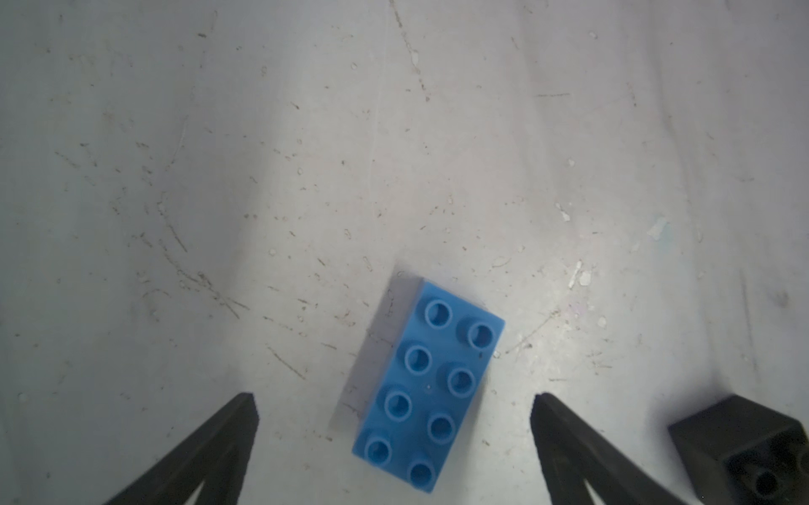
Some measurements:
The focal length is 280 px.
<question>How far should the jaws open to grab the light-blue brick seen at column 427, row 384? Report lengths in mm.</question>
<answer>Close to 33 millimetres.</answer>
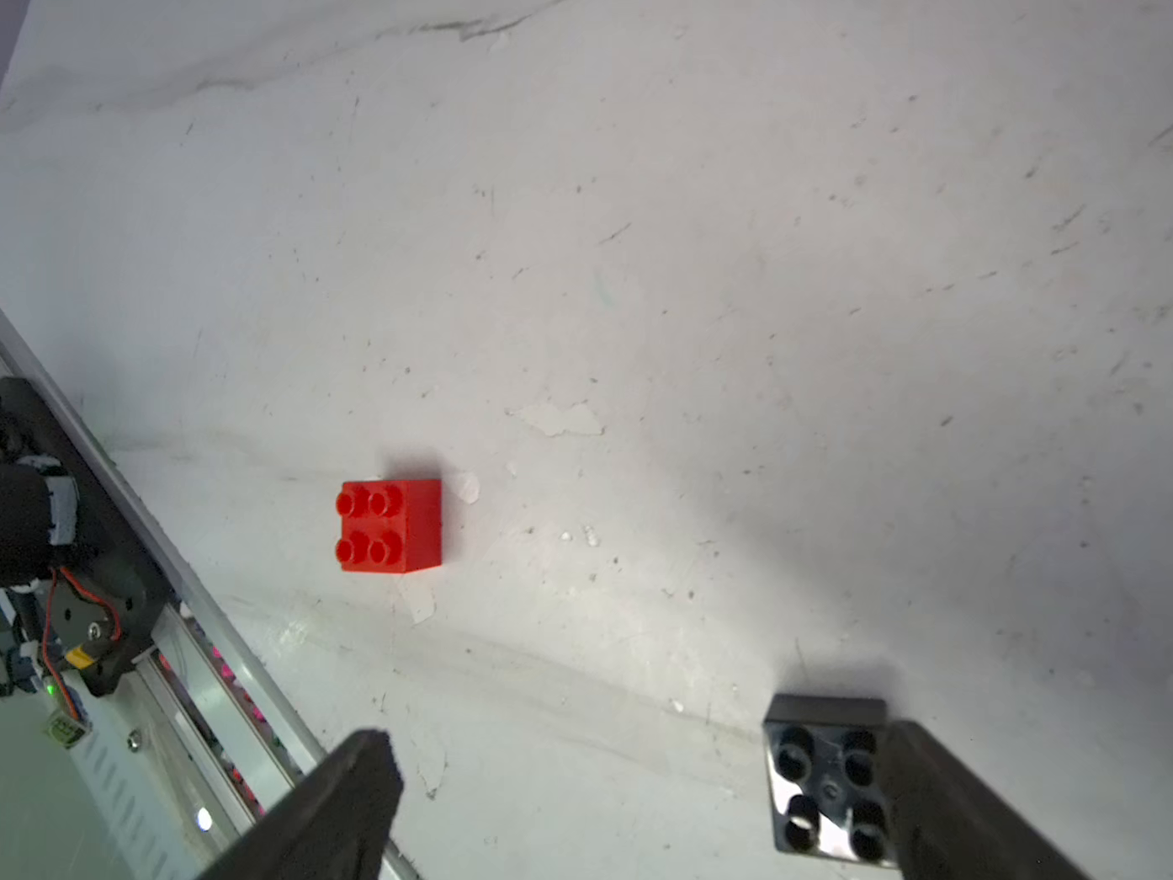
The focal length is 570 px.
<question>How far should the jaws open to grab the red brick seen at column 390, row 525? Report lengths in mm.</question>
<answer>Close to 37 millimetres.</answer>
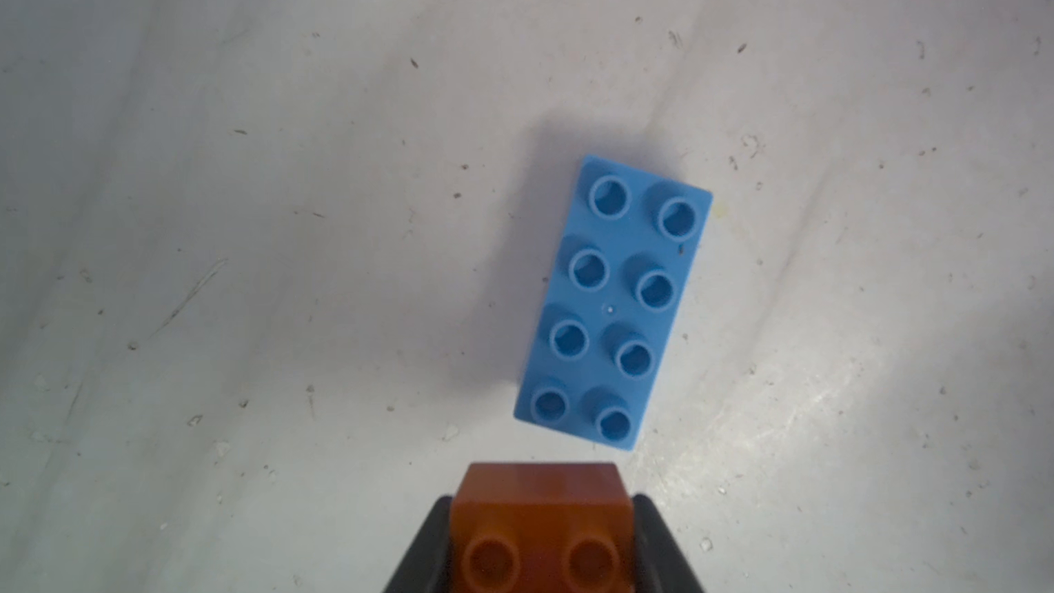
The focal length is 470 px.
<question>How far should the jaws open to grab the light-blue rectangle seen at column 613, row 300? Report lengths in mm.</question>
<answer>Close to 31 millimetres.</answer>
